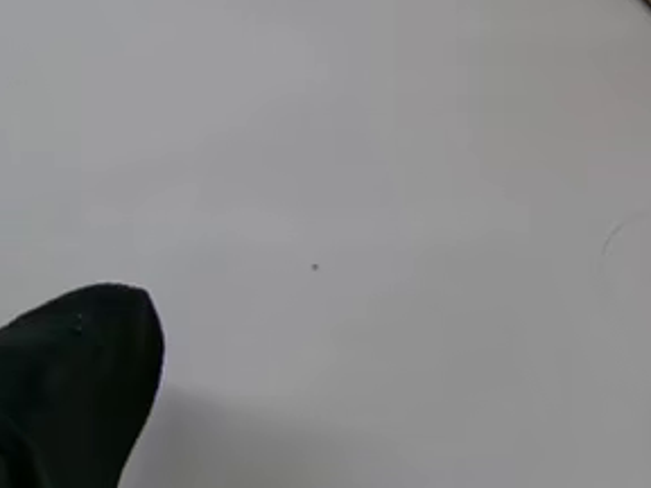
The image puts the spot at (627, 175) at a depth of 6.1 in.
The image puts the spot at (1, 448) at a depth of 2.6 in.
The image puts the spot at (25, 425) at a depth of 2.7 in.
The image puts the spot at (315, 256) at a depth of 5.4 in.
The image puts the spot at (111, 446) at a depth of 3.5 in.
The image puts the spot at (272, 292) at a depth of 5.1 in.
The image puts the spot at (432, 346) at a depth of 5.0 in.
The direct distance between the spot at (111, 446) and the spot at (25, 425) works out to 0.8 in.
